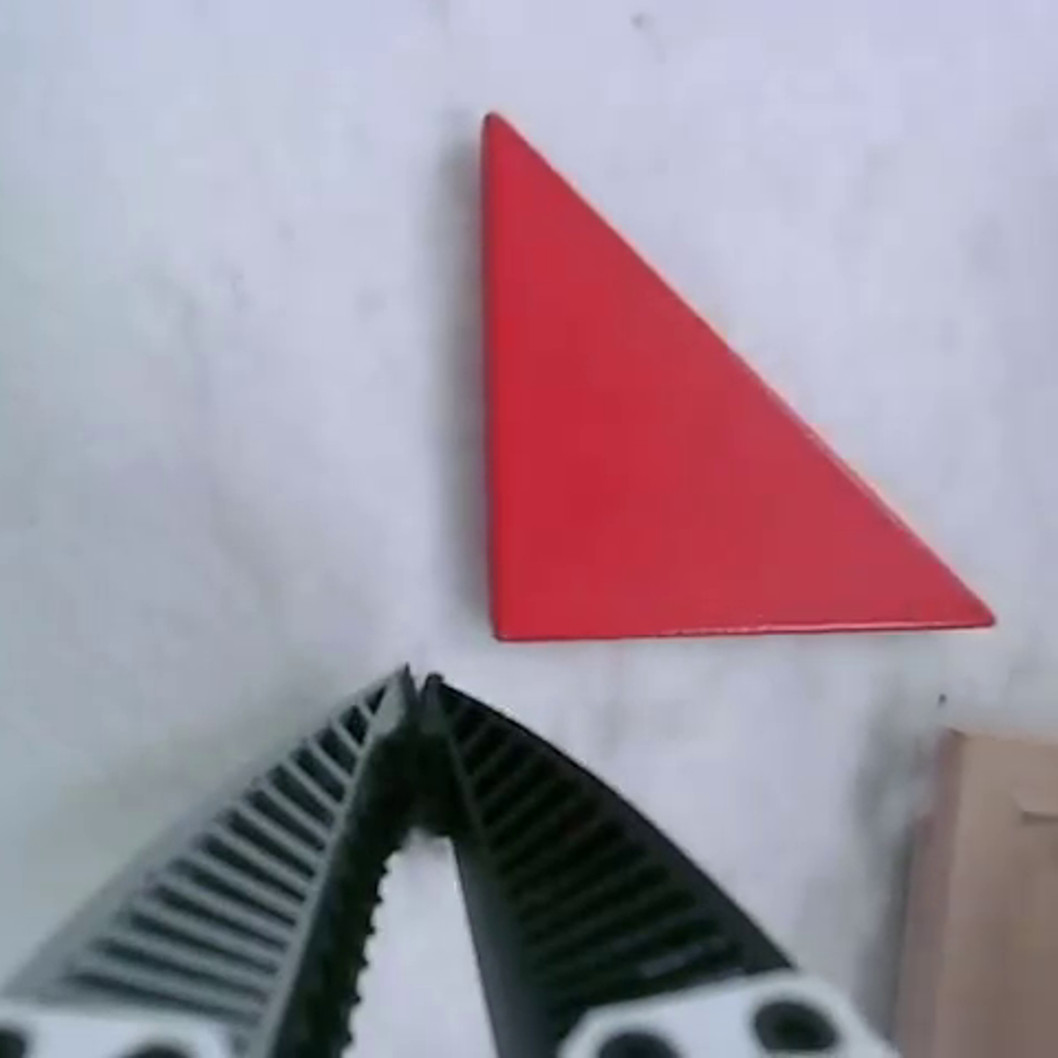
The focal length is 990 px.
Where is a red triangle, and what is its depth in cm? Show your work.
Location: (668, 505)
Edge pixels: (495, 612), (745, 365)
Apparent size = sqrt((745 - 495)^2 + (612 - 365)^2) = 351 px
Physical size: about 4.5 cm
Depth = focal length * physical size / apparent size = 990 * 4.5 / 351 = 12.7 cm
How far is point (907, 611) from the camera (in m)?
0.129
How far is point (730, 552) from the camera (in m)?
0.127
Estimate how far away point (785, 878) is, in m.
0.136
